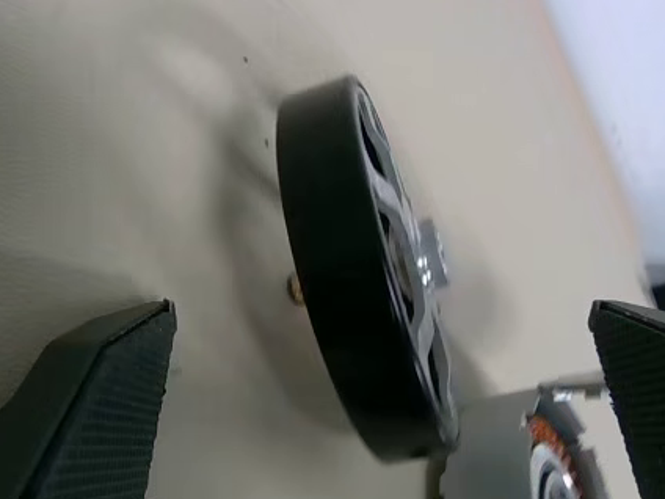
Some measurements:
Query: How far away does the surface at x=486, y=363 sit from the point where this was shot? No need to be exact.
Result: 0.23 metres
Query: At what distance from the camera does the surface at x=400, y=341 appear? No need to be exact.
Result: 0.09 metres
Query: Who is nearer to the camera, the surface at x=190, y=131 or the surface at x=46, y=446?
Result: the surface at x=46, y=446
